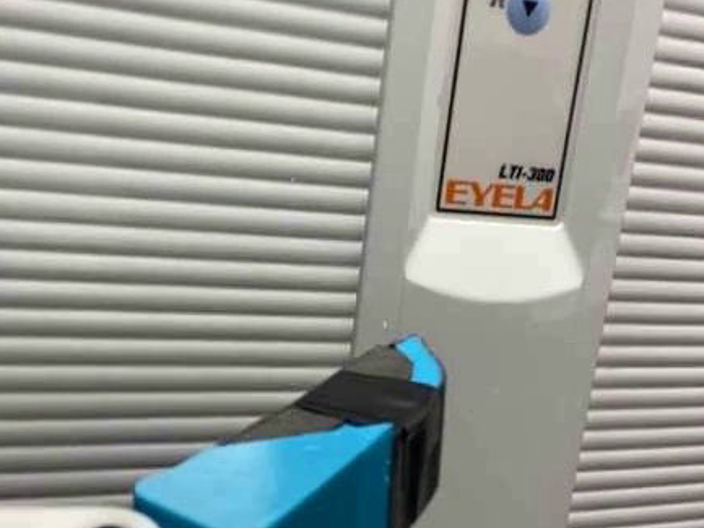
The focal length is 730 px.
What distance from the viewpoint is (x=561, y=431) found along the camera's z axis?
0.23m

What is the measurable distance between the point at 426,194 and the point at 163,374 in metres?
0.09

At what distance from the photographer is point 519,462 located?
9.12 inches

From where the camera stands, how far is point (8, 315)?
17.7 cm

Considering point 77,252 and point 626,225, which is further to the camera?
point 626,225

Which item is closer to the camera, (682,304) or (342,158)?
(342,158)

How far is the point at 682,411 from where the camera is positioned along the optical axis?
0.25 m

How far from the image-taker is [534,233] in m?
0.22

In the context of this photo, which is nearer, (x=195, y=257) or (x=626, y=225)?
(x=195, y=257)

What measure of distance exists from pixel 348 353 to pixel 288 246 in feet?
0.12

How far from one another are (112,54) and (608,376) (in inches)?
6.94

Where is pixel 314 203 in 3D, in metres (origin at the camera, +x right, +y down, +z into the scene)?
(-0.010, -0.016, 0.194)

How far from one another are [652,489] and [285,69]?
0.19m

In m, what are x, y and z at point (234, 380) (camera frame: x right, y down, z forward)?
(-0.032, 0.032, 0.198)

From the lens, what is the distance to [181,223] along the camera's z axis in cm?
18.5

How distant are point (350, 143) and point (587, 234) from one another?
81mm

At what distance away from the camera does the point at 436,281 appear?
210 mm

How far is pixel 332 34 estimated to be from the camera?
18.7cm

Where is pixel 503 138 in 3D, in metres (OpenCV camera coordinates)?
(0.043, -0.036, 0.210)

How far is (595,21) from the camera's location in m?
0.21

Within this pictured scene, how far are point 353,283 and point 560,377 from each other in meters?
0.08
